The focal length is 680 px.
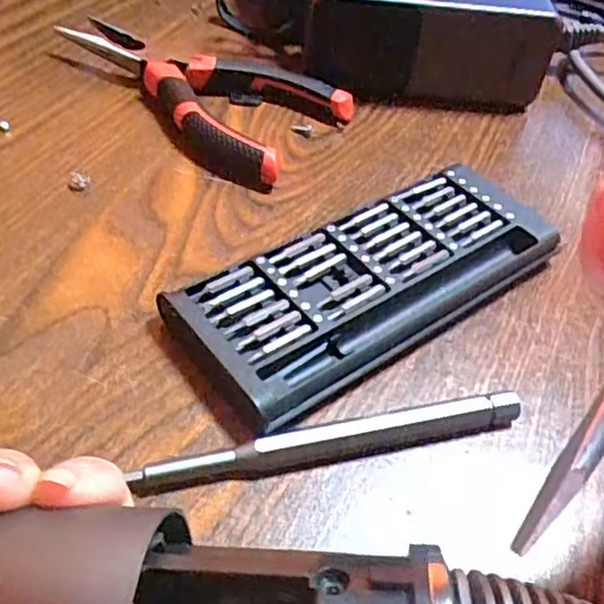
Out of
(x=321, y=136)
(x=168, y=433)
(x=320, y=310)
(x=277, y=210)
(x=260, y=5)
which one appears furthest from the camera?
(x=260, y=5)

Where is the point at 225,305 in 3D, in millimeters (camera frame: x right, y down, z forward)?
(-27, 1, 239)

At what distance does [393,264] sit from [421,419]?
0.068 metres

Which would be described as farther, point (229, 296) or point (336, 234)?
point (336, 234)

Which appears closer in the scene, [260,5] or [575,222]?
[575,222]

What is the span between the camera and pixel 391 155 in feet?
1.089

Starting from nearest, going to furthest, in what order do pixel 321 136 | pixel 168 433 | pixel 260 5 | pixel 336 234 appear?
pixel 168 433
pixel 336 234
pixel 321 136
pixel 260 5

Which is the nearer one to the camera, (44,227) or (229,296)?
(229,296)

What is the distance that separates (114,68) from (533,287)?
0.771 feet

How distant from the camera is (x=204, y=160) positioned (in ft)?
1.011

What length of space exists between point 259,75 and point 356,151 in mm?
66

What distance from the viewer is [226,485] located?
207 mm

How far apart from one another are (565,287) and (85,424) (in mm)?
197

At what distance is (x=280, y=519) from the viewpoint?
0.203 meters

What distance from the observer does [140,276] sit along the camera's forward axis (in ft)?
0.860

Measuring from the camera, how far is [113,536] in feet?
0.350

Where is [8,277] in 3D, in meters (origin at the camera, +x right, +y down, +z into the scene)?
(-0.110, -0.009, 0.254)

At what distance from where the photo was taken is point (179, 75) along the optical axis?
1.082 ft

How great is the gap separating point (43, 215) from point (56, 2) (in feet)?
0.620

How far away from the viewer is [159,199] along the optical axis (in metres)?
0.293

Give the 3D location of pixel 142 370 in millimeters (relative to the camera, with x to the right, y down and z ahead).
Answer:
(-54, 24, 232)

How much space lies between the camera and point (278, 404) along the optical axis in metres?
0.216

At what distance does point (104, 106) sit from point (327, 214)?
12.8 cm
